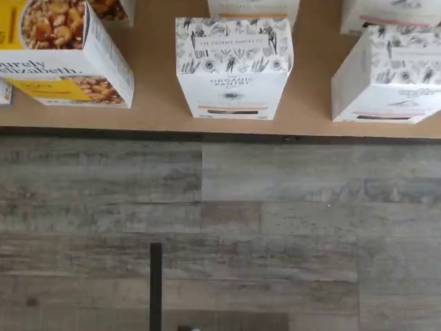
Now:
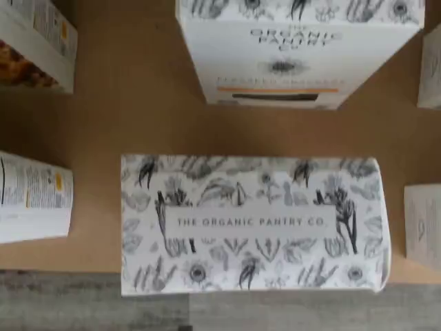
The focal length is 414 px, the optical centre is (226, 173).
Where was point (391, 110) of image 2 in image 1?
[324, 34]
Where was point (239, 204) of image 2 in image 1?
[226, 35]
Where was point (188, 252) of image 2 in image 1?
[204, 56]
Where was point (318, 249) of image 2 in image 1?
[259, 53]
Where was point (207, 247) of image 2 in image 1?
[212, 53]
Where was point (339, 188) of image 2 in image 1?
[268, 26]
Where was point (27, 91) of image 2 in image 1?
[107, 23]
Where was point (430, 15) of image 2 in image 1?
out of view
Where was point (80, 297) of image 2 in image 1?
[133, 160]
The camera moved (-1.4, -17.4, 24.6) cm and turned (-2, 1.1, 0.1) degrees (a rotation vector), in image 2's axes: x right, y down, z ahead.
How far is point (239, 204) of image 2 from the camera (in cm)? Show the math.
In image 1: (226, 35)
Lens distortion: small
Without the rotation = (226, 35) rotated by (2, -1.1, -0.1) degrees = (218, 19)
Shift in y = 19 − 204 = -185 px
Pixels from centre = 19 − 173 = -154 px
Depth = (focal length × move down − pixels from centre × move ahead) ÷ shift = (414 × (-17.4) − (-154) × 24.6) ÷ (-185) = (-7203.6 − (-3788.4)) ÷ (-185) = -3415.2 ÷ (-185) = 18.5 cm
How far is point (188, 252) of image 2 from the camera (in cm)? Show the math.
In image 1: (204, 56)
Lens distortion: small
Without the rotation = (204, 56) rotated by (2, -1.1, -0.1) degrees = (196, 40)
Shift in y = 40 − 252 = -212 px
Pixels from centre = 40 − 173 = -133 px
Depth = (focal length × move down − pixels from centre × move ahead) ÷ shift = (414 × (-17.4) − (-133) × 24.6) ÷ (-212) = (-7203.6 − (-3271.8)) ÷ (-212) = -3931.8 ÷ (-212) = 18.5 cm
